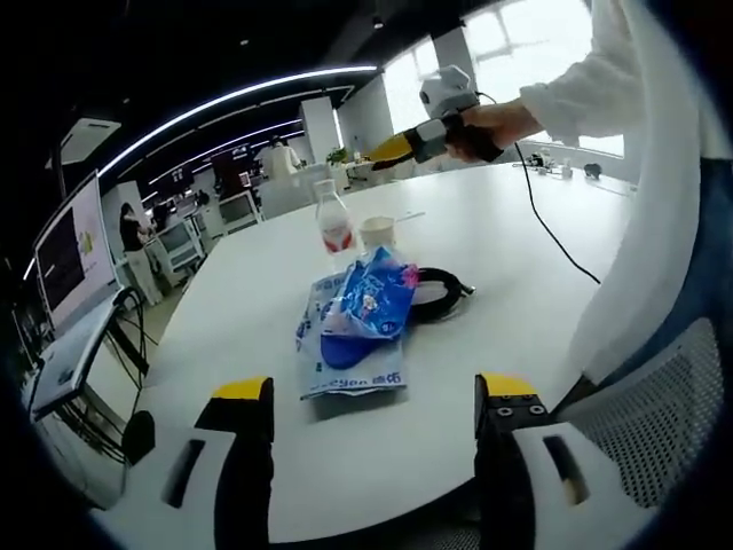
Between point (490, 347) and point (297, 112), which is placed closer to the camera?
point (490, 347)

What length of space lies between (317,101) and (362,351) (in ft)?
21.272

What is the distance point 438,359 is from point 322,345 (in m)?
0.136

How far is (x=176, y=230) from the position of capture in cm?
203.7

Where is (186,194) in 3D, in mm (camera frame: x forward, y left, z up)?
(2699, 2860, 1186)

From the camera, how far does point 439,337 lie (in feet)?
0.890

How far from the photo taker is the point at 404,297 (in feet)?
1.006

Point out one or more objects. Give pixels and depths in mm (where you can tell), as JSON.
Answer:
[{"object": "white table", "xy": [251, 287], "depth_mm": 485}, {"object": "mesh chair", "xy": [670, 402]}, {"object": "black round coil", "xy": [440, 290]}, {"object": "flat blue-and-white pouch", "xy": [351, 367], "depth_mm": 252}, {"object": "cable", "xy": [564, 251]}, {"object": "blue snack bag", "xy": [370, 301], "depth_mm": 293}]

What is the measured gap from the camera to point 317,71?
3.093m

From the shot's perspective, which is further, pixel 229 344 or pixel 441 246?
pixel 441 246

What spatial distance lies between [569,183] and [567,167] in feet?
0.997

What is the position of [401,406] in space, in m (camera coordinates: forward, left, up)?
(0.204, -0.026, -0.127)

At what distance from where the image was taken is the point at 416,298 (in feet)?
1.124

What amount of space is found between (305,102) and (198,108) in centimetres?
288.6

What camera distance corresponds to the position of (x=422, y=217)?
0.655 m

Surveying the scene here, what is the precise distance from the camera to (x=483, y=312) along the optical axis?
28.9cm

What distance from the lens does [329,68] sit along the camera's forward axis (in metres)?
3.132

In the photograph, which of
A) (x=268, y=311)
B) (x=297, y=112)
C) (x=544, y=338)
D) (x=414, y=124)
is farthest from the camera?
(x=297, y=112)
